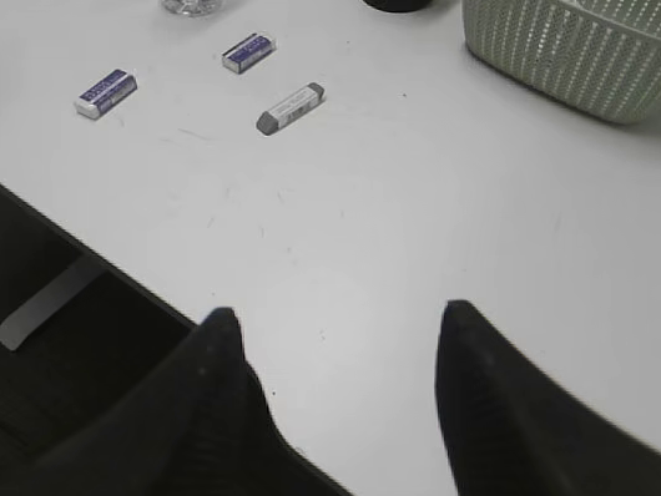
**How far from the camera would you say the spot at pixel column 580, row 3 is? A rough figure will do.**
23 inches

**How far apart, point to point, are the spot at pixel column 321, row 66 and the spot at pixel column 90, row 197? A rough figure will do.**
9 inches

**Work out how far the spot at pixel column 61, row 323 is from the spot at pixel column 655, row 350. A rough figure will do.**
43 inches

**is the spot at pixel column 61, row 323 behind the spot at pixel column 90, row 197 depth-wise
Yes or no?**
yes

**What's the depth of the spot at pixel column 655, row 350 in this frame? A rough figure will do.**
14 inches

